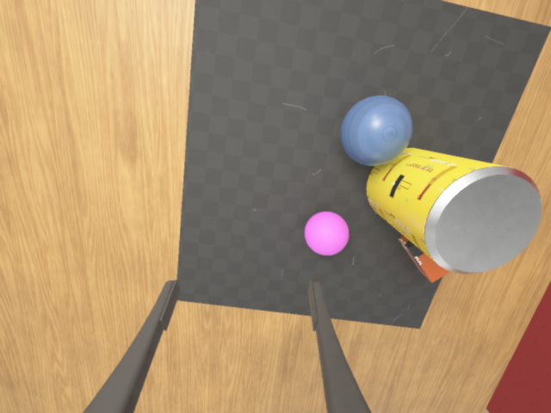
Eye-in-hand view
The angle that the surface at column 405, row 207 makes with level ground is 90 deg.
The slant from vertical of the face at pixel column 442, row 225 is 90 deg.
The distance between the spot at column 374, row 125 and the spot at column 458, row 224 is 9 cm.
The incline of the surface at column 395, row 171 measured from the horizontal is 90 deg.
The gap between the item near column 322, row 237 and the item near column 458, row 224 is 3 cm.
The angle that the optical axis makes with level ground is 71 deg.
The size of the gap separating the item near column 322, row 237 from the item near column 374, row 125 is 5 cm.
